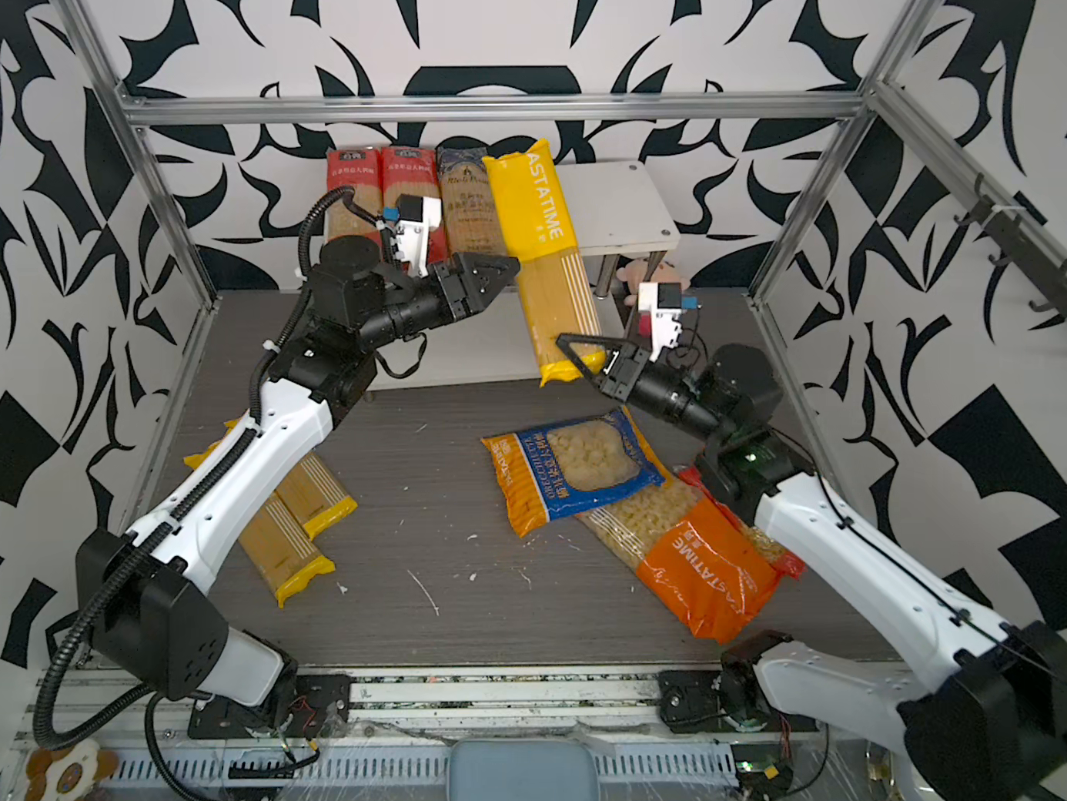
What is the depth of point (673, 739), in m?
0.73
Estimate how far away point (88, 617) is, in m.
0.44
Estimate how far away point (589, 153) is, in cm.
105.8
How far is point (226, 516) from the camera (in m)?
0.46
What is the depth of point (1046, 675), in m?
0.40
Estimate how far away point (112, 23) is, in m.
0.87
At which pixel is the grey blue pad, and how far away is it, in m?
(489, 778), 0.680 m
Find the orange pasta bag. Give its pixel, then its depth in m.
(698, 560), 0.848 m
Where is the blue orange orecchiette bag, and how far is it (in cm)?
(545, 474), 91.5 cm
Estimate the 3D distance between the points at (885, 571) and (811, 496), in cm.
8.2
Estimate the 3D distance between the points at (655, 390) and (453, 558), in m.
0.44
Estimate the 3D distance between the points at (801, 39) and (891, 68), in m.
0.15
